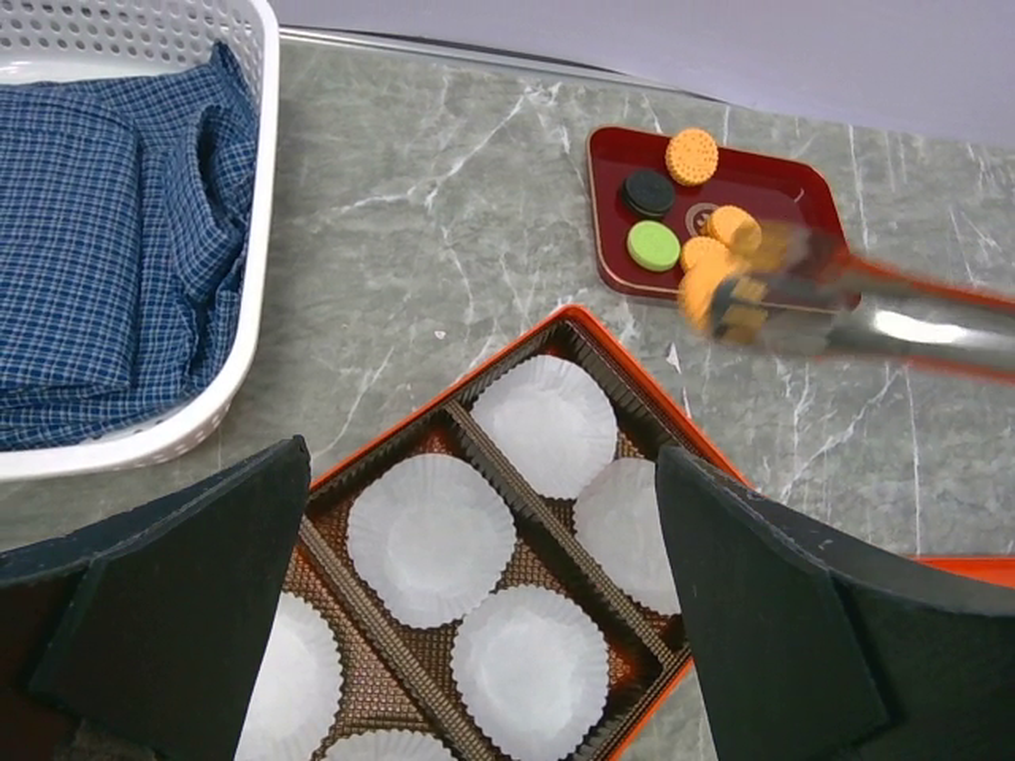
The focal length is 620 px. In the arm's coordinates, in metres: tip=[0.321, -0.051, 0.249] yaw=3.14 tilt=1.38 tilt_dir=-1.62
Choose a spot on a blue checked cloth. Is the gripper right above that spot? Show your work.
Blue checked cloth: at (129, 173)
Spot straight below the gripper: (398, 599)
Offset right in the image ≈ -0.190 m
Offset up in the image ≈ 0.234 m
Image right, in the arm's axes = (cos(yaw), sin(yaw)) = (cos(3.14), sin(3.14)) = (-1.000, 0.002)
Image up, in the arm's axes = (-sin(yaw), cos(yaw)) = (-0.002, -1.000)
Move = offset right × image right + offset up × image up = -0.190 × (-1.000, 0.002) + 0.234 × (-0.002, -1.000) = (0.190, -0.234) m
Target = tip + move = (0.321, -0.051) + (0.190, -0.234) = (0.511, -0.285) m
Distance to move = √(0.190² + (-0.234)²) = 0.301 m
Lined up (within 0.02 m)? 0.301 ≥ 0.02, so no
